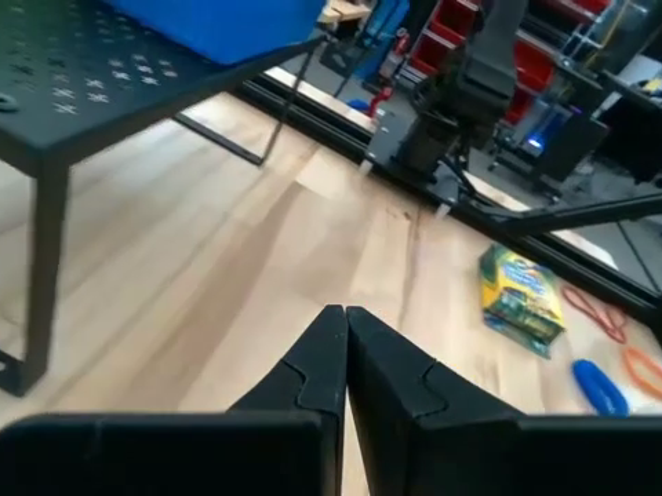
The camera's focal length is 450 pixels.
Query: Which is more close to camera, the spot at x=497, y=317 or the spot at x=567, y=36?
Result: the spot at x=497, y=317
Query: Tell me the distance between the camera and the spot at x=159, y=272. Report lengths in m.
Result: 0.29 metres
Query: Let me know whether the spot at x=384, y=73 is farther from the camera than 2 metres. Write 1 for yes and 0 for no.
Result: 1
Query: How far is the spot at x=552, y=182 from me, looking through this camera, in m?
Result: 3.63 metres
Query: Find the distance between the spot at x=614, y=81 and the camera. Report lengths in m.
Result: 3.44 metres
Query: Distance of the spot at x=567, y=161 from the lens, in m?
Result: 3.55 metres
